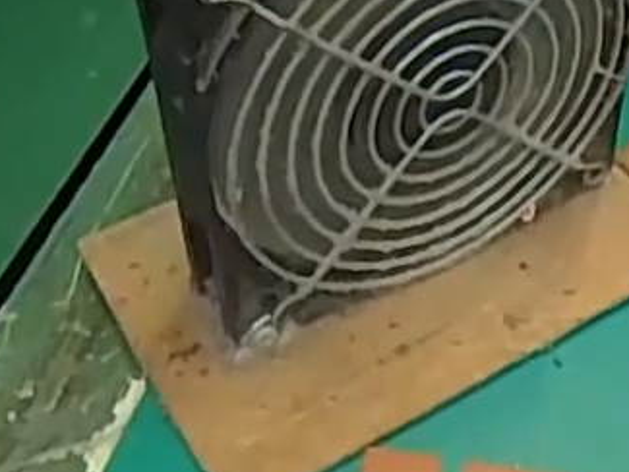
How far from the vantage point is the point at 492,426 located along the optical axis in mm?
282

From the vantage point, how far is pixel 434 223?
0.985 feet

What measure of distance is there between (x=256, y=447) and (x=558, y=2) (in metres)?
0.127

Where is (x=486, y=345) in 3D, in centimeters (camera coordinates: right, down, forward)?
(4.4, 2.8, 30.0)

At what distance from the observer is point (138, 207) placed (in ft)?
1.118

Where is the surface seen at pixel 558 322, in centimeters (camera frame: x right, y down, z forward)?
(6.4, 2.3, 30.4)

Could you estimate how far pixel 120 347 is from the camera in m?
0.312

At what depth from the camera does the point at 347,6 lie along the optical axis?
0.237 meters

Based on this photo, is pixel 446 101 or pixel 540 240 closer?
pixel 446 101

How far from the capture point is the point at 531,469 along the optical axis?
0.275 meters

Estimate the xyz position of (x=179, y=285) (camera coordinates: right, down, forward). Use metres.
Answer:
(-0.035, 0.013, 0.318)

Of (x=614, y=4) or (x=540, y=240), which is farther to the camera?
(x=540, y=240)

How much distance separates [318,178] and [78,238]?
9.5 cm

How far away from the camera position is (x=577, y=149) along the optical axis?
1.016 ft

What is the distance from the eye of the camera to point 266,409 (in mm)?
292

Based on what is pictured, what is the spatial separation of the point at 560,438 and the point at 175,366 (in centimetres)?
9.7

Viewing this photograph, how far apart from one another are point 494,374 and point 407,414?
0.025 metres

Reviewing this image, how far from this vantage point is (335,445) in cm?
28.4

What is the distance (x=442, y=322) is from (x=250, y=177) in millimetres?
77

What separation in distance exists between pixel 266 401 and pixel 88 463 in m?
0.044
